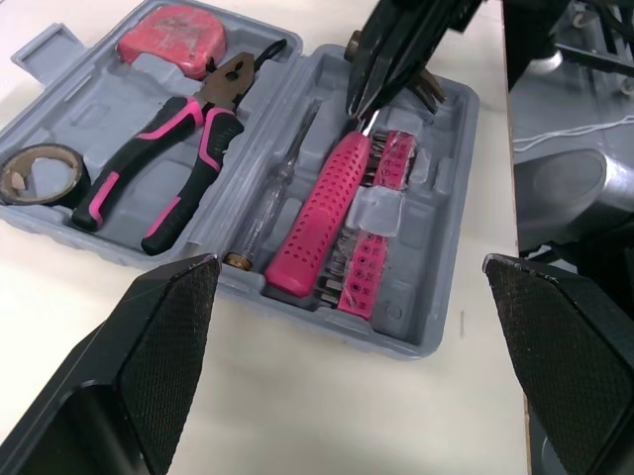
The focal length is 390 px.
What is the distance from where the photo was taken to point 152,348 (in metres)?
0.064

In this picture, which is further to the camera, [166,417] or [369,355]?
[369,355]

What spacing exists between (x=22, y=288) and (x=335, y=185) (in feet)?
0.535

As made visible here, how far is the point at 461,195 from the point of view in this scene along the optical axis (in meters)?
0.229

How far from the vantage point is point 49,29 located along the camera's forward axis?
0.748 ft

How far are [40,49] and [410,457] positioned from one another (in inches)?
11.65

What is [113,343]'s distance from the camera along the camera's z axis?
0.060 metres

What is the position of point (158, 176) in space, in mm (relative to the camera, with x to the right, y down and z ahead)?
(-93, -34, 217)

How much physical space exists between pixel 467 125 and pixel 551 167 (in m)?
0.164

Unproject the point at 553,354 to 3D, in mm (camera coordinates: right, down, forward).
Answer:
(44, 23, 75)

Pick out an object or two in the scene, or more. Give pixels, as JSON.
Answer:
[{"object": "clear tester screwdriver", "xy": [268, 204]}]

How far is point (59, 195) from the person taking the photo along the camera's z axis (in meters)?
0.199

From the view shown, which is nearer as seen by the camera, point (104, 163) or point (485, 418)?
point (485, 418)

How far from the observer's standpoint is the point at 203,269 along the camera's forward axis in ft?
0.300

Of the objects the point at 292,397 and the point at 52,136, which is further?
the point at 52,136

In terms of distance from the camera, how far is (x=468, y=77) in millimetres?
320

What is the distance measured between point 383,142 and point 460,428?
0.167 m

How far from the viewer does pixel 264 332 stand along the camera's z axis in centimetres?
18.9
